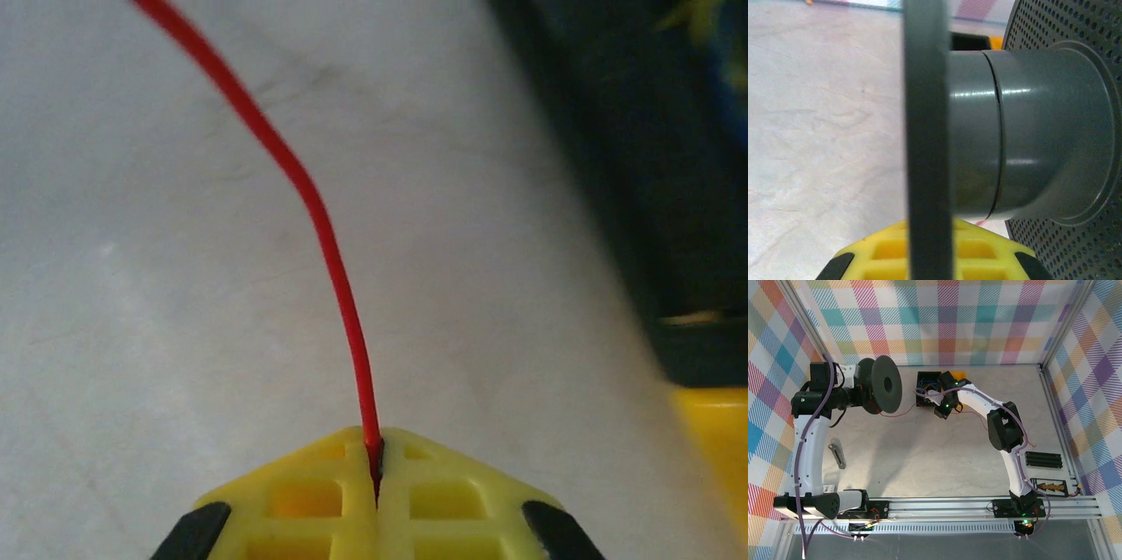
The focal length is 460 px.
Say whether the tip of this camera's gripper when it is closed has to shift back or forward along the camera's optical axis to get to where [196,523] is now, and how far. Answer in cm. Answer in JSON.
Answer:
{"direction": "back", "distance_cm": 3.3}

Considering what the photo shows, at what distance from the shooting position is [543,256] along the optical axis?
0.433 ft

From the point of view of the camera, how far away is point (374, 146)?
5.40 inches

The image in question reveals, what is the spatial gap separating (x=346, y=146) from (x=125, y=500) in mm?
136

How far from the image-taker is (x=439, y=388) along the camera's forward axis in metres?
0.14

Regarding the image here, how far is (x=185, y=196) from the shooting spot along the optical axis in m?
0.14

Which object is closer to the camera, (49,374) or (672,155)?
(672,155)

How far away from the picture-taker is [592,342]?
0.429 ft

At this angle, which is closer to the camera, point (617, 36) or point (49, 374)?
point (617, 36)

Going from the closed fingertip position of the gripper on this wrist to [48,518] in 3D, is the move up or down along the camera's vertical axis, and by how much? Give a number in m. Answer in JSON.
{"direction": "down", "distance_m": 0.045}

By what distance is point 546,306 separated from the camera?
0.434 feet

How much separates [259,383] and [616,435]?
107 millimetres

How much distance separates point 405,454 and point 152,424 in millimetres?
103

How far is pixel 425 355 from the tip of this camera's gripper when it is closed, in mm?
48

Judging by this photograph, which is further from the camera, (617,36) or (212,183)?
(212,183)

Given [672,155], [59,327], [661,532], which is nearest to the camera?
[672,155]

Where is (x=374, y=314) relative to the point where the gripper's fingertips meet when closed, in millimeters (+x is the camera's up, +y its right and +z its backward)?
(25, 0, -46)

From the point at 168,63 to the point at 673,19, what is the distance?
0.14m

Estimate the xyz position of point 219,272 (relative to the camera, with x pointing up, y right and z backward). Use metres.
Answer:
(0.003, -0.047, -0.144)

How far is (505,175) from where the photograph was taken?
0.436 ft

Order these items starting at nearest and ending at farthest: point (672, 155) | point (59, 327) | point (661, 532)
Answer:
point (672, 155) → point (661, 532) → point (59, 327)

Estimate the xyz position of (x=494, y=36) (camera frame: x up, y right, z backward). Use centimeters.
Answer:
(7.1, 3.7, -13.2)

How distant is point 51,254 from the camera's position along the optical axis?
15.1cm

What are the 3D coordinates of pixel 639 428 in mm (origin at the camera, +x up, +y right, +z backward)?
(-42, 77, -130)

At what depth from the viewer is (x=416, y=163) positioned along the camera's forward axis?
0.445 feet

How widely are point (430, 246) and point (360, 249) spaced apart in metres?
0.02

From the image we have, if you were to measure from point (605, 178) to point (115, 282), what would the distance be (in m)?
0.14
